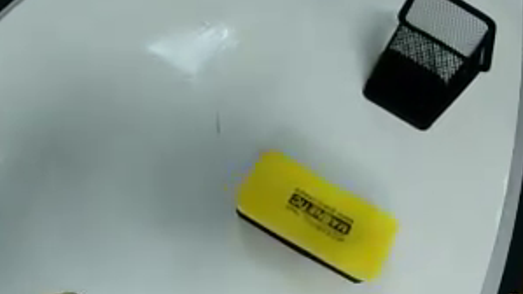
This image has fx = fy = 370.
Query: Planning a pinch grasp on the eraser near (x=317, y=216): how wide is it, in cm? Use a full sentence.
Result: The real-world width of the eraser near (x=317, y=216) is close to 5.1 centimeters.
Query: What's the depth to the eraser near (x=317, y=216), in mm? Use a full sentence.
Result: In this image, the depth of the eraser near (x=317, y=216) is roughly 243 millimeters.
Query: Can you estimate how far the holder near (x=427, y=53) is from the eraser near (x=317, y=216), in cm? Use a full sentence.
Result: Taking depth into account, the eraser near (x=317, y=216) and the holder near (x=427, y=53) are 14.4 centimeters apart.
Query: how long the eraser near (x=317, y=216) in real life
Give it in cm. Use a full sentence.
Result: The overall length of the eraser near (x=317, y=216) works out to 11.1 centimeters.
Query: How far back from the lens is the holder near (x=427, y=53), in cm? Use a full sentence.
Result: The camera sees the holder near (x=427, y=53) at a depth of 25.8 centimeters.
